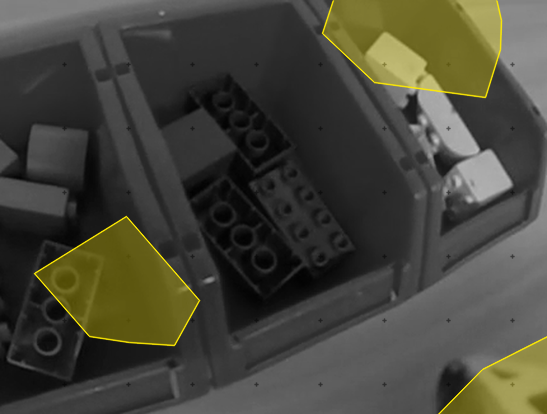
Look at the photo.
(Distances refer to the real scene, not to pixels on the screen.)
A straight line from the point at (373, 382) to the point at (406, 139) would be 0.14 meters long.
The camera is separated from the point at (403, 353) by 0.30 meters.
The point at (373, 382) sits 0.29 meters from the camera.
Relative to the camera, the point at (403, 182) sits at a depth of 0.25 meters.
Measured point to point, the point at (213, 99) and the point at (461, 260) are 0.17 meters apart.
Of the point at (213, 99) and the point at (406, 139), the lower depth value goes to the point at (406, 139).
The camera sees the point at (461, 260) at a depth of 0.29 meters.
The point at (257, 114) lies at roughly 0.31 meters from the camera.
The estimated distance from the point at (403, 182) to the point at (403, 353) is 0.11 meters.
